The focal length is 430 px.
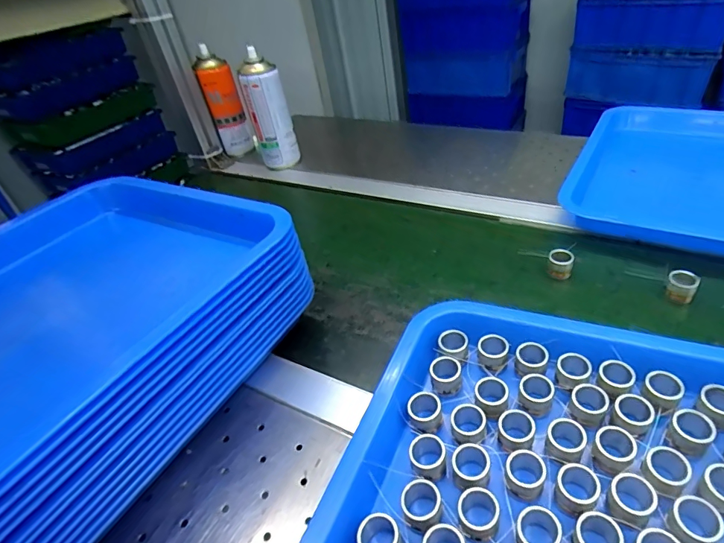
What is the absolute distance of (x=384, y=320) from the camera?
43.9 cm

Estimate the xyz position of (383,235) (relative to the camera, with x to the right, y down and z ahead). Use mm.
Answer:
(30, -46, 553)

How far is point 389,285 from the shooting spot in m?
0.475

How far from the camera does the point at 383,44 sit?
5.945 ft

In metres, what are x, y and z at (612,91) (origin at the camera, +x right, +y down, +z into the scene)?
(0.841, -0.603, 1.380)

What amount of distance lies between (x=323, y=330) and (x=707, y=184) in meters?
0.535

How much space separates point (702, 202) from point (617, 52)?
1101 millimetres

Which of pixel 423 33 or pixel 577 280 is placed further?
pixel 423 33

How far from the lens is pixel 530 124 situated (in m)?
1.889

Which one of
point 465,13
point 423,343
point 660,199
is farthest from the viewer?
point 465,13

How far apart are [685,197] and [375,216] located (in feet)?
1.343

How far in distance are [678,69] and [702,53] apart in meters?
0.073

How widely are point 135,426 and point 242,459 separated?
8.3 cm

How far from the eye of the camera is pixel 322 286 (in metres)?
0.496

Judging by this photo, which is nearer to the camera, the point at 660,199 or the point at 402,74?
the point at 660,199

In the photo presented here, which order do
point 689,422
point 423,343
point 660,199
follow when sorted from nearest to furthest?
point 689,422 → point 423,343 → point 660,199

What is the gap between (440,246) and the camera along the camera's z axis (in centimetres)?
51.3

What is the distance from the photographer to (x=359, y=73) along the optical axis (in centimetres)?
191.7

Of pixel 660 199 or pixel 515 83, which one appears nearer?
pixel 660 199

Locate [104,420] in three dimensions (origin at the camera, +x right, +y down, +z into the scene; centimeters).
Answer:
(-15.1, 8.9, 27.4)

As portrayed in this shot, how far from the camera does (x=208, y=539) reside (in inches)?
11.87

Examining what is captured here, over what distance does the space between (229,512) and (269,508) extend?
28 millimetres

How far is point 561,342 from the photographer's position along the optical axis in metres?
0.336
